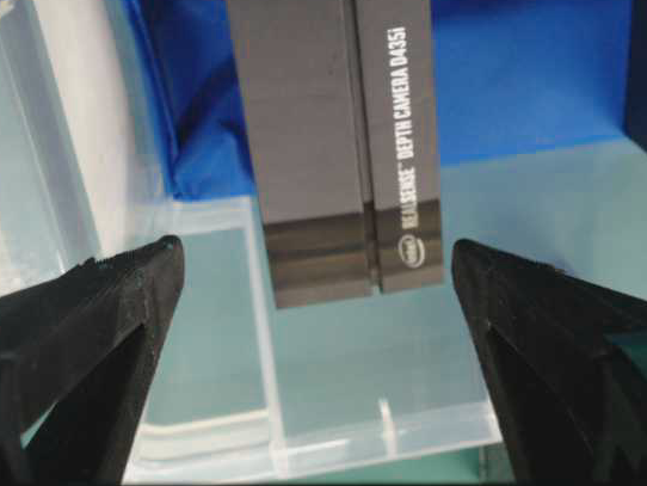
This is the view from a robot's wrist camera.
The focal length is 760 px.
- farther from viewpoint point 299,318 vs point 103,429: point 299,318
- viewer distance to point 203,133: 298 mm
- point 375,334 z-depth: 242 mm
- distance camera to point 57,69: 178 mm
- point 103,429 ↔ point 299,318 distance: 126 mm
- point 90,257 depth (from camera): 189 mm
